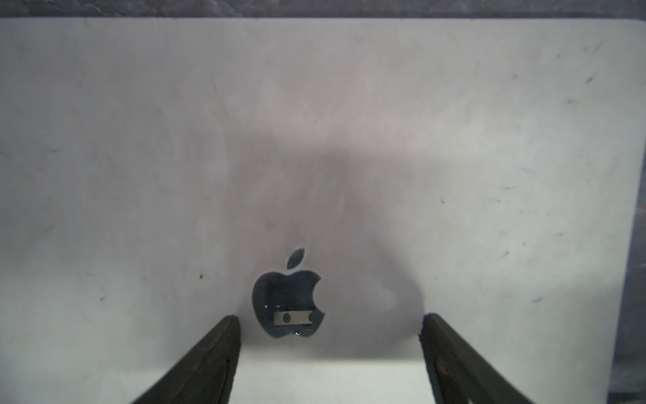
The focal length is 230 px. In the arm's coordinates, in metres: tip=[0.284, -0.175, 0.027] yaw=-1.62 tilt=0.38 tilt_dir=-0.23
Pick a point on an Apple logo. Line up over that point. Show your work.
Apple logo: pixel (288, 313)
Where the gripper would land: (324, 321)
Error right in the picture: about -0.015 m
Error up in the picture: about 0.004 m
Picture right, in the arm's axes = (cos(yaw), sin(yaw)) = (cos(-1.62), sin(-1.62)) = (-0.049, -0.999)
Picture up, in the arm's axes = (-sin(yaw), cos(yaw)) = (0.999, -0.049)
Move = error right * picture right + error up * picture up = -0.015 * (-0.049, -0.999) + 0.004 * (0.999, -0.049) = (0.005, 0.015) m
New position = tip + move = (0.284, -0.175) + (0.005, 0.015) = (0.289, -0.160) m
Length of the move = sqrt(0.005^2 + 0.015^2) = 0.016 m
Lined up to begin with (within 0.02 m)? 0.016 < 0.02, so yes
